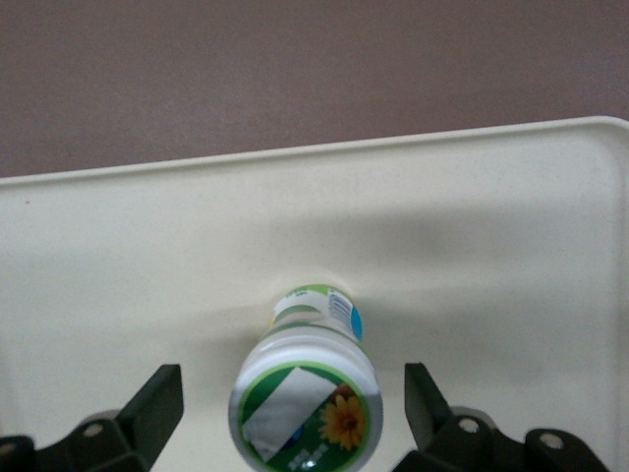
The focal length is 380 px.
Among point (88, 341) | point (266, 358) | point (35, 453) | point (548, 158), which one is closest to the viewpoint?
point (35, 453)

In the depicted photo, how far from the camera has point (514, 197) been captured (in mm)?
200

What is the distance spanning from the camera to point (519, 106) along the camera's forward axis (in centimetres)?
19.5

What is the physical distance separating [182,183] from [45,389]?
0.505ft

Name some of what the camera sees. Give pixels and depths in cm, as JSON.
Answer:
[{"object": "tray", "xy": [119, 256], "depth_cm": 21.4}]

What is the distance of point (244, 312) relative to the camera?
0.215 meters

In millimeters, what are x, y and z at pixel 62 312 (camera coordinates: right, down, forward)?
(-150, 44, 220)

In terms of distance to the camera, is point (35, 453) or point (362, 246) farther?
point (362, 246)

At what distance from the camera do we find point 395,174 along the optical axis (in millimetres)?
201

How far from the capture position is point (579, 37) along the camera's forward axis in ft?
0.619

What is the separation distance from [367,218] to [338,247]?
0.022 metres

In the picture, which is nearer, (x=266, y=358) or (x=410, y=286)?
(x=266, y=358)

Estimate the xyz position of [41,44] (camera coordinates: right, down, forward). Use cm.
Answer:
(-14.8, -10.2, 20.0)

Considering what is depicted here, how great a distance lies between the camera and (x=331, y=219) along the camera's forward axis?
0.676 ft

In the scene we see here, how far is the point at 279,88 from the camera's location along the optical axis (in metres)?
0.198

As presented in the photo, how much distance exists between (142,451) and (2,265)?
178 mm

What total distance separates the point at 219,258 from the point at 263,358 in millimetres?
93

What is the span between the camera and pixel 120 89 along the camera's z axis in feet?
0.661
